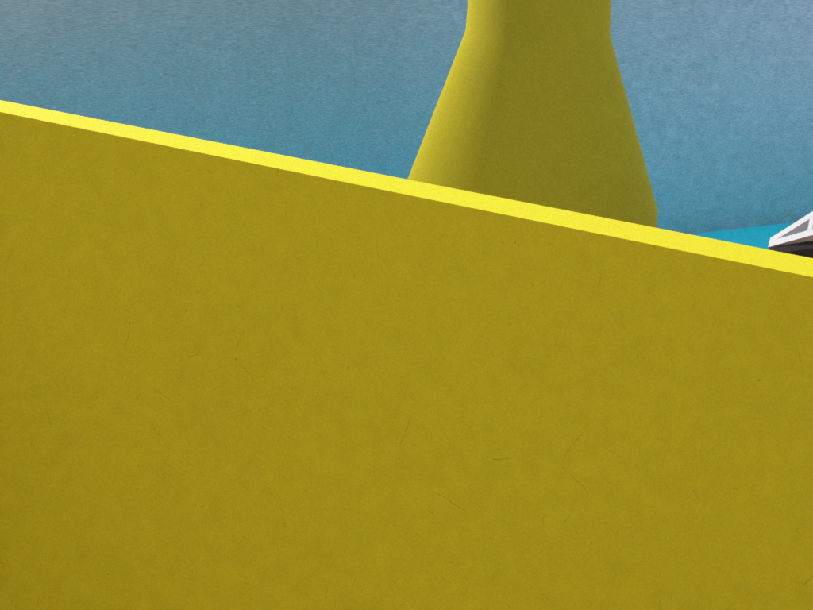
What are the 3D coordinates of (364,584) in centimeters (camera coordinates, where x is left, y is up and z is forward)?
(0.6, -4.3, 17.8)

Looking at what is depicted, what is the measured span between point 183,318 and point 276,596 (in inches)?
1.90

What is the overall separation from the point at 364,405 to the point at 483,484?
0.070 feet

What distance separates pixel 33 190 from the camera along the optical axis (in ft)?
0.656

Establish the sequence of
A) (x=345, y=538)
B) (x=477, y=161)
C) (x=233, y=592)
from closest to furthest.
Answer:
1. (x=345, y=538)
2. (x=233, y=592)
3. (x=477, y=161)

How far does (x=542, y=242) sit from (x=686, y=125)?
2.875m

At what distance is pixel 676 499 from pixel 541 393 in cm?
2.1

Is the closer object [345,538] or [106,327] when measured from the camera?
[345,538]

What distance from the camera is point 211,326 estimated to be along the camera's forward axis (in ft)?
0.599

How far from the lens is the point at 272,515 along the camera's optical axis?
18.6 cm

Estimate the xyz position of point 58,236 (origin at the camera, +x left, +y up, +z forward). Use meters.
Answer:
(0.060, 0.012, 0.200)

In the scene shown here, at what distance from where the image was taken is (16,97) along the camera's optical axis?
227.2 cm

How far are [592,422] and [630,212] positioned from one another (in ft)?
0.379

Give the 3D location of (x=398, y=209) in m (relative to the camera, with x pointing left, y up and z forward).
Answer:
(0.001, 0.013, 0.154)

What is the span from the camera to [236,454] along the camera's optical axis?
188 mm

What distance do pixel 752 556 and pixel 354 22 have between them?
243.6 centimetres

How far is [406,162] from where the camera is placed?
8.662 feet

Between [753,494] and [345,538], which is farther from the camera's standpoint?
[345,538]

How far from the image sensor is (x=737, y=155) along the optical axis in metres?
2.992

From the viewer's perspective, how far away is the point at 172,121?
2405 mm

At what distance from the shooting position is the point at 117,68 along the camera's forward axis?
2.328 metres

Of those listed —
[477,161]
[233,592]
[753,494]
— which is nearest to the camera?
[753,494]
